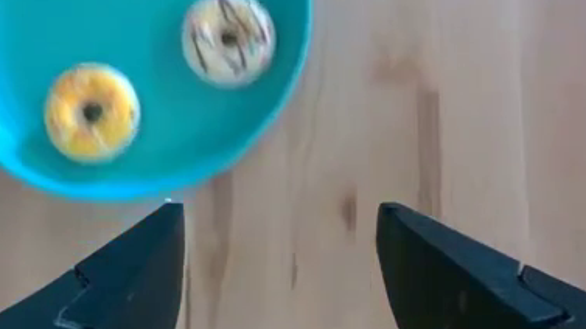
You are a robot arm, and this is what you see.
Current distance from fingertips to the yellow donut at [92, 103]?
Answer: About 18.4 centimetres.
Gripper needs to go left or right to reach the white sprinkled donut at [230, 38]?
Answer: Left.
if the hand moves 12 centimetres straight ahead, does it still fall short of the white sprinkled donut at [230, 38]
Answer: Yes.
